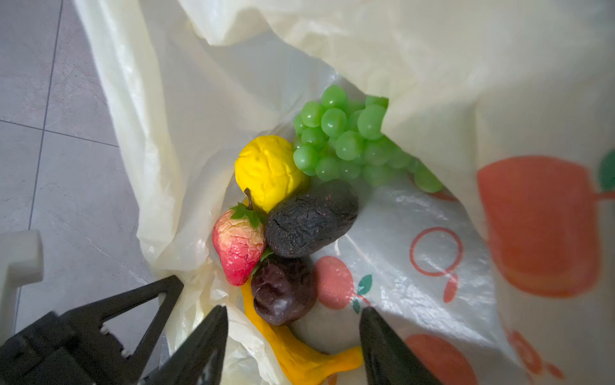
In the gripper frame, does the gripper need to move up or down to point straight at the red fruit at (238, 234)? down
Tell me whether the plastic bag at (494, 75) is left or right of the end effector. right
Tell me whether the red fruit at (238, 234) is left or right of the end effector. left
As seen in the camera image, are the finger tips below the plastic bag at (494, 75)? yes
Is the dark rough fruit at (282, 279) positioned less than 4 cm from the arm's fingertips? no
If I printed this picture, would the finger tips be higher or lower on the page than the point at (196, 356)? higher
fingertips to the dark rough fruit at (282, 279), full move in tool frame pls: left: 0.8 cm, down: 5.7 cm, forward: 7.1 cm
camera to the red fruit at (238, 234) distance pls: roughly 18.4 cm
